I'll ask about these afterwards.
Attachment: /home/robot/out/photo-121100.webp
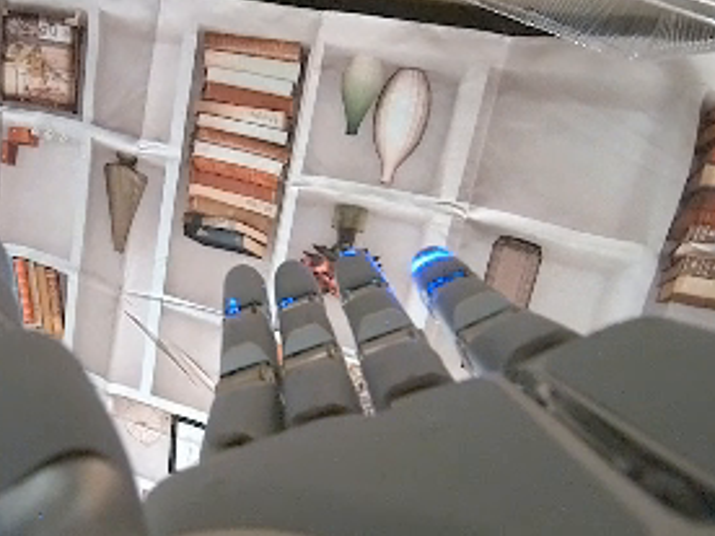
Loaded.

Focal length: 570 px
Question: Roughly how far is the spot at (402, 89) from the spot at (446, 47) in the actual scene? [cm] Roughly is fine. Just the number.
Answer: 6

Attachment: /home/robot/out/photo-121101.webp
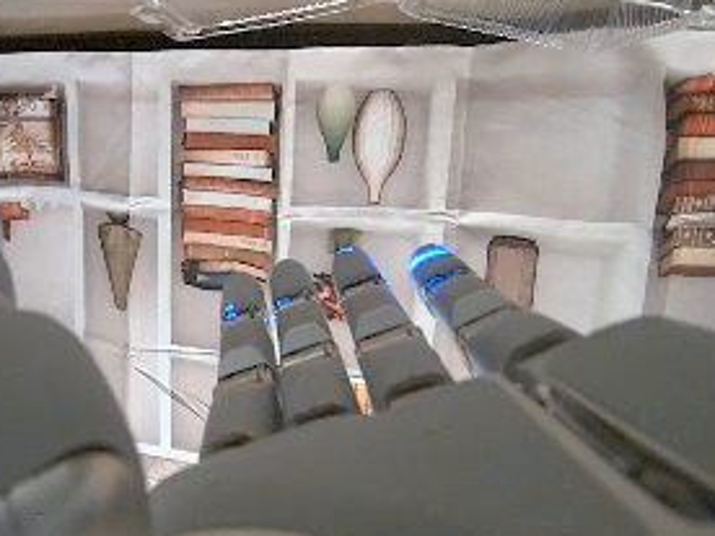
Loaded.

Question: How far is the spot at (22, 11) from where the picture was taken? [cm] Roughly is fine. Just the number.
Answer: 58

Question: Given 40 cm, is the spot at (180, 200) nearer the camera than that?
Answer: nope

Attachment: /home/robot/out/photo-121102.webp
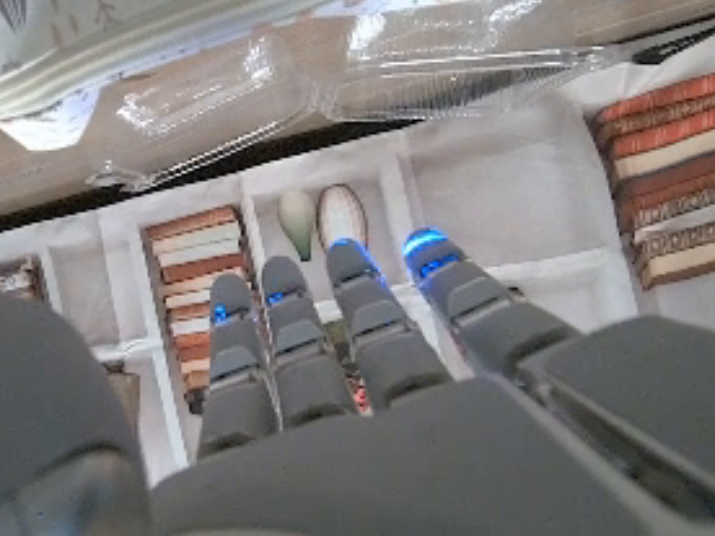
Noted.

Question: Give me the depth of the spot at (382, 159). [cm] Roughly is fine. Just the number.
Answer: 77

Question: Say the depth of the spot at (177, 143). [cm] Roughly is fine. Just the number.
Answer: 42

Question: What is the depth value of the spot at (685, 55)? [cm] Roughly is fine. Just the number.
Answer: 73

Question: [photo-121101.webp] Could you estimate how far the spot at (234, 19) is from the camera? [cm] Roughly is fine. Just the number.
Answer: 42

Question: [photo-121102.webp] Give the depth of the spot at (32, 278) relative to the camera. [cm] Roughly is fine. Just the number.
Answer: 75

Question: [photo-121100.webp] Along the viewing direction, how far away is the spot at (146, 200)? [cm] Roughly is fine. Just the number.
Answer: 77

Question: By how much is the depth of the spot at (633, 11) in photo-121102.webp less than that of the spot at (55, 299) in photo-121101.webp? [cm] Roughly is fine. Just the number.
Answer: 20

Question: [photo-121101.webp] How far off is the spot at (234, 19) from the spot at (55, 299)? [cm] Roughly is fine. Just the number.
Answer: 57

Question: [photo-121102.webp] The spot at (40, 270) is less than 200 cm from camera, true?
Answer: yep

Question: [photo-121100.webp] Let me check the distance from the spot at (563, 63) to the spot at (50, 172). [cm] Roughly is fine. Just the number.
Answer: 66

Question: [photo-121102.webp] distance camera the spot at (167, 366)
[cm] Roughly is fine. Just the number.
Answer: 76

